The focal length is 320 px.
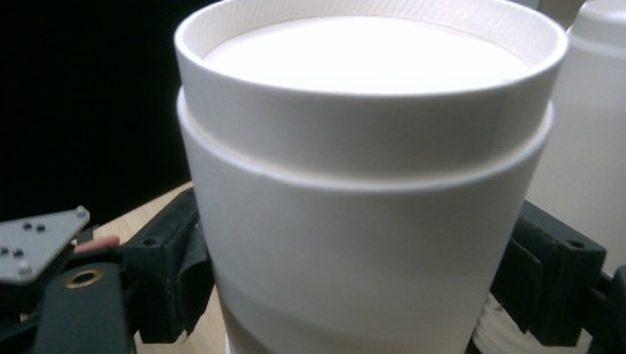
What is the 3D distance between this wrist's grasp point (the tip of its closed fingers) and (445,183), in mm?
67

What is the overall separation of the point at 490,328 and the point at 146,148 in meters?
0.54

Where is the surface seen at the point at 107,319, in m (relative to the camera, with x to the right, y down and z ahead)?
(-0.035, 0.024, 0.054)

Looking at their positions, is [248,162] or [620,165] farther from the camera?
[620,165]

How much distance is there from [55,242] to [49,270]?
0.02 meters

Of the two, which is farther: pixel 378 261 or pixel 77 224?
pixel 77 224

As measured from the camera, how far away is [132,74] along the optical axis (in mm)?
499

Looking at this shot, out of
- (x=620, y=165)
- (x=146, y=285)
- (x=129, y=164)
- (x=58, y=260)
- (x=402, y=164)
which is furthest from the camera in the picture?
(x=129, y=164)

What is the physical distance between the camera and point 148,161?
54.5 cm

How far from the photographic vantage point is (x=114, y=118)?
0.50m

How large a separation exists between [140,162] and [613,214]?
1.900 ft

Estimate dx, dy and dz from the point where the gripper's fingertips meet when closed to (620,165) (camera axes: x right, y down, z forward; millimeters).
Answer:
(127, -11, 28)

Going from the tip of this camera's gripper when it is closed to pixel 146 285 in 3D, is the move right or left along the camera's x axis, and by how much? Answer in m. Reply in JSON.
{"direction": "left", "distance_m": 0.044}

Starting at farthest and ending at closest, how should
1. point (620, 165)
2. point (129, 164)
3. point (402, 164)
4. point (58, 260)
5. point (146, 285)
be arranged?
point (129, 164) > point (58, 260) > point (620, 165) > point (146, 285) > point (402, 164)

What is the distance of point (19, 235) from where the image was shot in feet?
0.61

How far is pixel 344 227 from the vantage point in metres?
0.05

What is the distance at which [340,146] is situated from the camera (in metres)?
0.04

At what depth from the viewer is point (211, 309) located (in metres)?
0.32

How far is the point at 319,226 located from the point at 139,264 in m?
0.04

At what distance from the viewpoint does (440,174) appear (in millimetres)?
46

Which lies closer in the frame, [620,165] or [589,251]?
[589,251]

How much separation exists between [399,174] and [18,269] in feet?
0.71

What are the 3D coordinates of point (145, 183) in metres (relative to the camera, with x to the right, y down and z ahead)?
(-0.285, 0.012, 0.545)

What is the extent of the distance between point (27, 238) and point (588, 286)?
25.2cm

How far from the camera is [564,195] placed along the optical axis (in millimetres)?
159

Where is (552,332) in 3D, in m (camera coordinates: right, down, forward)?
(0.052, 0.034, 0.069)

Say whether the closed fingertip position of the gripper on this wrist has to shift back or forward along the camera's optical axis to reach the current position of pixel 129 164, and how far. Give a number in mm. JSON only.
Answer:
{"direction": "forward", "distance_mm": 413}
